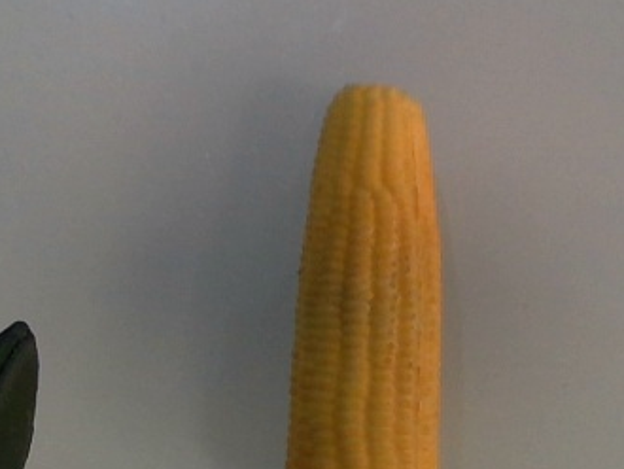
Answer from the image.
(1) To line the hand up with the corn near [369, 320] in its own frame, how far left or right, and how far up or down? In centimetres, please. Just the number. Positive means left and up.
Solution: [-1.8, -8.4]
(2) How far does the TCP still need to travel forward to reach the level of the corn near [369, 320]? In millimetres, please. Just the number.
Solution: 107
